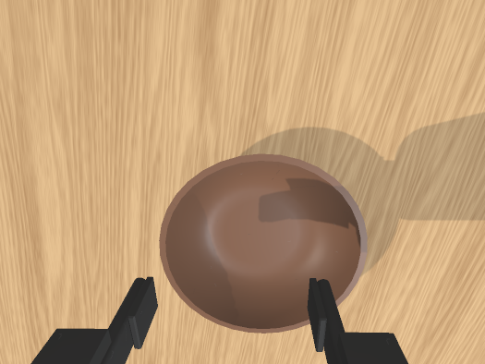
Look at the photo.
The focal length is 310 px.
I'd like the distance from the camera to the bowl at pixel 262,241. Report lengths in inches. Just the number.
6.5
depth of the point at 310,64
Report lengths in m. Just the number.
0.140
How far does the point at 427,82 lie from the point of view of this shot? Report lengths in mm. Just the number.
140
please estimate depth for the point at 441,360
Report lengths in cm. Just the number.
19.5
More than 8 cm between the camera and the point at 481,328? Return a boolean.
True
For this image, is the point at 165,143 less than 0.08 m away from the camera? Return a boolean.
False
